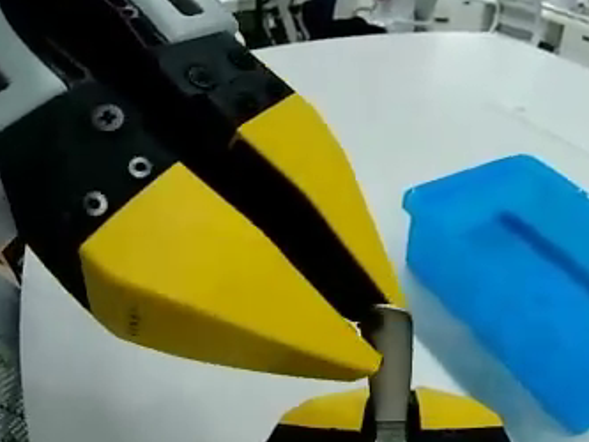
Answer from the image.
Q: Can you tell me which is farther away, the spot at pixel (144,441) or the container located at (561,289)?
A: the container located at (561,289)
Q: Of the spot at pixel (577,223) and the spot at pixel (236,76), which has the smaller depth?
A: the spot at pixel (236,76)
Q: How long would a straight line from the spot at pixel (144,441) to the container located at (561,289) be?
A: 261 millimetres
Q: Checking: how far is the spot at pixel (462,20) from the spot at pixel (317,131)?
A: 3108 millimetres
